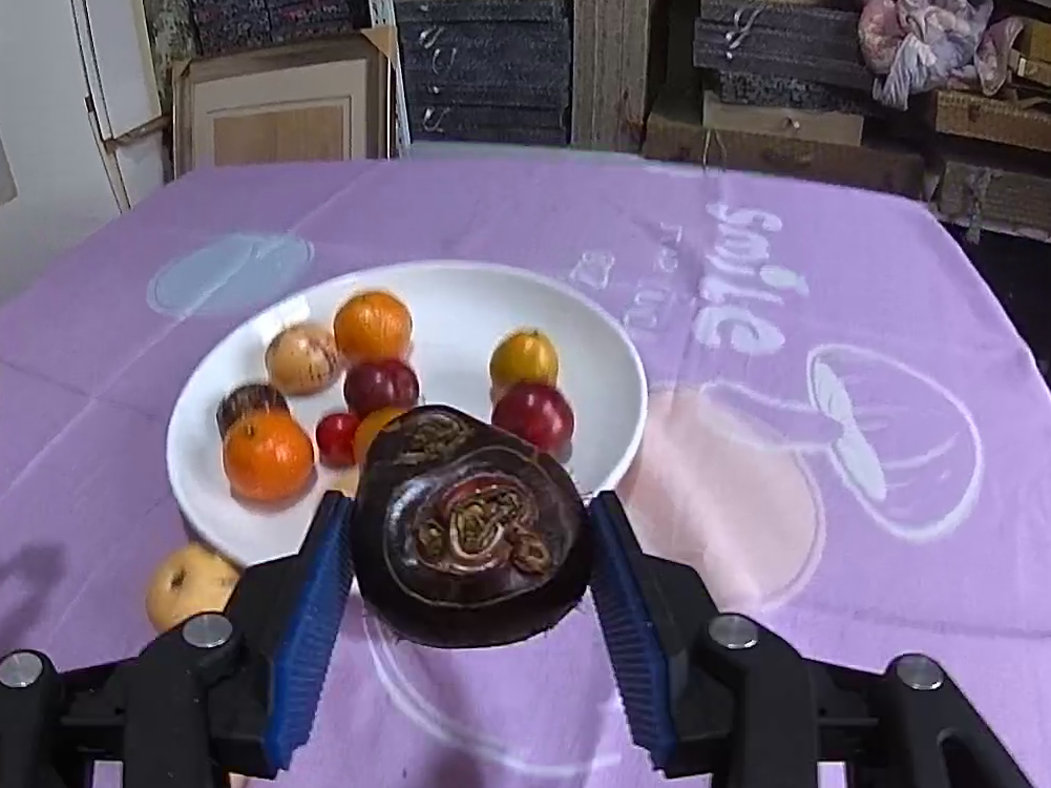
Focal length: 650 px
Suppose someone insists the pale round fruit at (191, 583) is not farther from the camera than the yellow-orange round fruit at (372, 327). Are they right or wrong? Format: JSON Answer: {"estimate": "right"}
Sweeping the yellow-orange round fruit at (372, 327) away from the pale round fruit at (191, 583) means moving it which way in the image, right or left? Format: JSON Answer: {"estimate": "right"}
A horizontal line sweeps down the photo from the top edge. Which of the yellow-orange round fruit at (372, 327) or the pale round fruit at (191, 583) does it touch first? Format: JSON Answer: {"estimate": "the yellow-orange round fruit"}
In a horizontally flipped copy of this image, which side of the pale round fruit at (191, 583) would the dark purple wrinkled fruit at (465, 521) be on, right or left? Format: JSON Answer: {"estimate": "left"}
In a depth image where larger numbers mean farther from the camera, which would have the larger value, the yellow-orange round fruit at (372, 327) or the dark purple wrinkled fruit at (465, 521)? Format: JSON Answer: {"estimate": "the yellow-orange round fruit"}
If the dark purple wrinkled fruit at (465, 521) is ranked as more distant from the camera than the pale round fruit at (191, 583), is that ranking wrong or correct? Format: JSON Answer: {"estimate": "wrong"}
